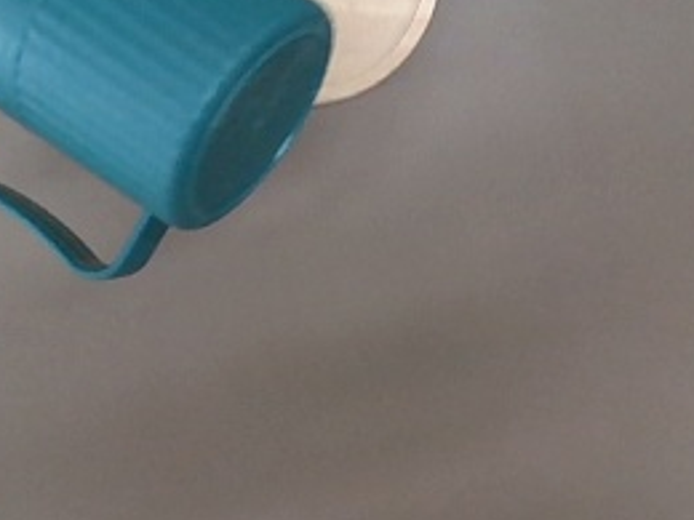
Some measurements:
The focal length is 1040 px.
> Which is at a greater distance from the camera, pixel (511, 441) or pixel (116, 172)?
pixel (511, 441)
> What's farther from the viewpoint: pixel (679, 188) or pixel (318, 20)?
pixel (679, 188)
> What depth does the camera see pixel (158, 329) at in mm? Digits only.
561
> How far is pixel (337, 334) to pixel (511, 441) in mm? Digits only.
120
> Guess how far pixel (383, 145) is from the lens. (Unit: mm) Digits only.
551
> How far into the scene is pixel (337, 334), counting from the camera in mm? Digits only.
570
